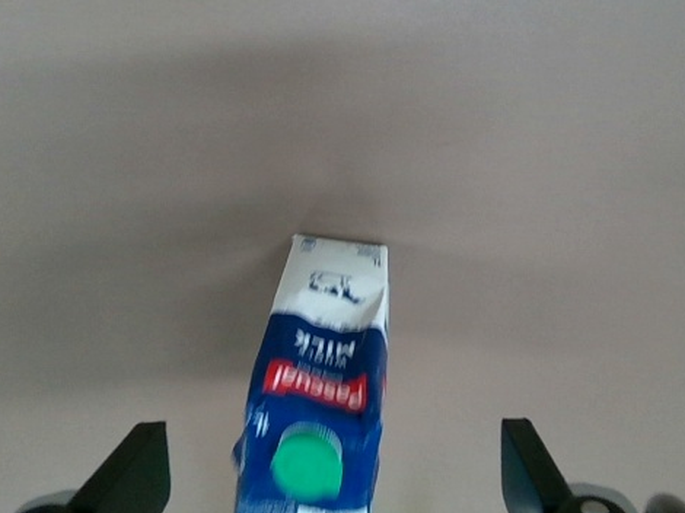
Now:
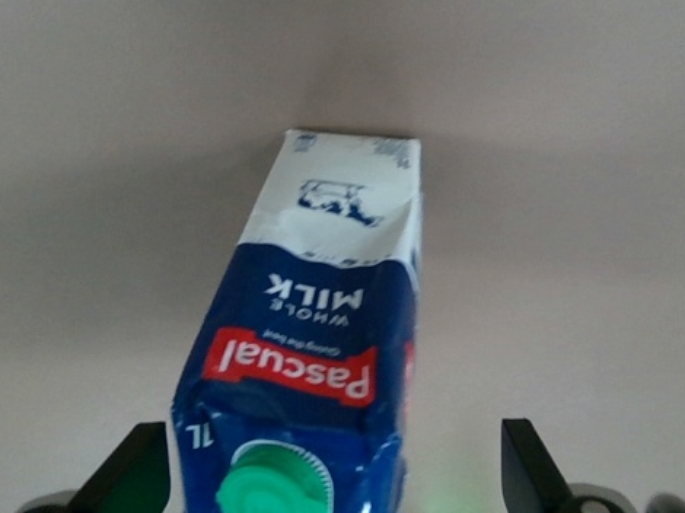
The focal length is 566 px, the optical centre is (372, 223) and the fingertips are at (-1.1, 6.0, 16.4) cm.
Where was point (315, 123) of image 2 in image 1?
[314, 231]
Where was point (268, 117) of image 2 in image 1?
[280, 223]
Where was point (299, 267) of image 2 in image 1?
[312, 330]
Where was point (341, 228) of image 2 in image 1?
[339, 304]
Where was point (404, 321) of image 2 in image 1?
[381, 364]
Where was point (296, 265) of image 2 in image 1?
[310, 329]
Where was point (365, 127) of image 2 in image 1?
[349, 235]
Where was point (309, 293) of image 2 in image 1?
[320, 346]
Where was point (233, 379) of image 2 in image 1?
[281, 394]
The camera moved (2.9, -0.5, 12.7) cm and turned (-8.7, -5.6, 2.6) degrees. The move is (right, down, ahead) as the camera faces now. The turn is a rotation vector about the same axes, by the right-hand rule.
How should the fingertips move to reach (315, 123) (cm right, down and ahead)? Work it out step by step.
Same point in image 1: (314, 231)
Lens distortion: small
With the camera's turn undone = (314, 231) rotated by (8.7, 5.6, -2.6) degrees = (368, 146)
Parallax in x = 368 - 315 = 53 px
Pixels from centre = 368 - 372 = -4 px
Depth = (focal length * move right - pixels from centre * move ahead) / parallax = (566 * 2.9 - (-4) * 12.7) / 53 = (1641.4 - (-50.8)) / 53 = 1692.2 / 53 = 31.9 cm
Right of the camera = (x - centre x) * depth / focal length = (315 - 372) * 31.9 / 566 = -3.2 cm
Down from the camera = (y - centre y) * depth / focal length = (123 - 223) * 31.9 / 566 = -5.6 cm
From the fingertips = (right, down, depth) - fingertips = (-3.2, -5.6, 31.9) - (-1.1, 6.0, 16.4) = (-2.1, -11.6, 15.5) cm
Between the fingers? no
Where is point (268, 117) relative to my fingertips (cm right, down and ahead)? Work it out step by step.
Same point in image 1: (280, 223)
Lens distortion: small
With the camera's turn undone = (280, 223) rotated by (8.7, 5.6, -2.6) degrees = (334, 140)
Parallax in x = 334 - 268 = 66 px
Pixels from centre = 334 - 372 = -38 px
Depth = (focal length * move right - pixels from centre * move ahead) / parallax = (566 * 2.9 - (-38) * 12.7) / 66 = (1641.4 - (-482.6)) / 66 = 2124 / 66 = 32.2 cm
Right of the camera = (x - centre x) * depth / focal length = (268 - 372) * 32.2 / 566 = -5.9 cm
Down from the camera = (y - centre y) * depth / focal length = (117 - 223) * 32.2 / 566 = -6.0 cm
From the fingertips = (right, down, depth) - fingertips = (-5.9, -6.0, 32.2) - (-1.1, 6.0, 16.4) = (-4.8, -12.0, 15.8) cm
Between the fingers? no
